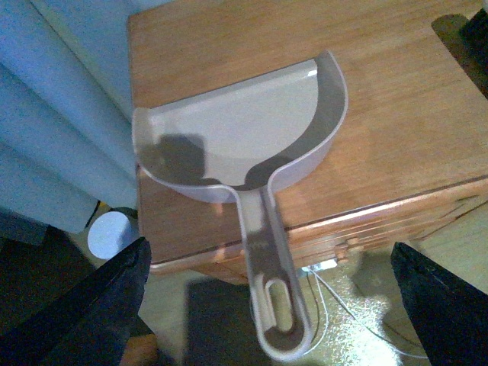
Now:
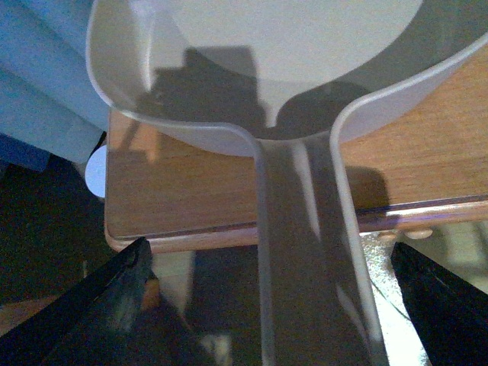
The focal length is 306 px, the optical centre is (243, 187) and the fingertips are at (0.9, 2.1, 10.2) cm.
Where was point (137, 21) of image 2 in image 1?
[152, 127]
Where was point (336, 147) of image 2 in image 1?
[271, 193]
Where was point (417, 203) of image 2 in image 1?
[326, 217]
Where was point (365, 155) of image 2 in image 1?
[296, 195]
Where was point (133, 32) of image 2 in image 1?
[151, 133]
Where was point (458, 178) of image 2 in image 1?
[344, 201]
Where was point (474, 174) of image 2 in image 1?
[351, 198]
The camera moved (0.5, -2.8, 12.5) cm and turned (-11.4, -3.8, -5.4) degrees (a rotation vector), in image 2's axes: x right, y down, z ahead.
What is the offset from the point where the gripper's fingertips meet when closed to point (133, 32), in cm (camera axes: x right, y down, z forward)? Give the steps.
Match in image 1: (151, 133)
Lens distortion: small
With the camera's turn undone = (151, 133) rotated by (11.4, 3.8, 5.4) degrees = (177, 61)
Shift in x = 177 − 133 = 44 px
Pixels from centre = 177 − 243 = -66 px
Depth = (focal length × move right − pixels from centre × move ahead) ÷ shift = (306 × 0.5 − (-66) × 12.5) ÷ 44 = (153 − (-825)) ÷ 44 = 978 ÷ 44 = 22.2 cm
Right of the camera ≈ -8.1 cm
Down from the camera ≈ -11.4 cm
From the fingertips = (right, down, depth) − fingertips = (-8.1, -11.4, 22.2) − (0.9, 2.1, 10.2) = (-9.0, -13.5, 12.0) cm
Between the fingers? no
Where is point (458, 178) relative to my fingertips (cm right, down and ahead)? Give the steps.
Match in image 1: (344, 201)
Lens distortion: small
With the camera's turn undone = (344, 201) rotated by (11.4, 3.8, 5.4) degrees = (369, 150)
Shift in x = 369 − 458 = -89 px
Pixels from centre = 369 − 243 = 126 px
Depth = (focal length × move right − pixels from centre × move ahead) ÷ shift = (306 × 0.5 − 126 × 12.5) ÷ (-89) = (153 − 1575) ÷ (-89) = -1422 ÷ (-89) = 16.0 cm
Right of the camera ≈ 11.4 cm
Down from the camera ≈ -0.5 cm
From the fingertips = (right, down, depth) − fingertips = (11.4, -0.5, 16.0) − (0.9, 2.1, 10.2) = (10.5, -2.6, 5.8) cm
Between the fingers? no
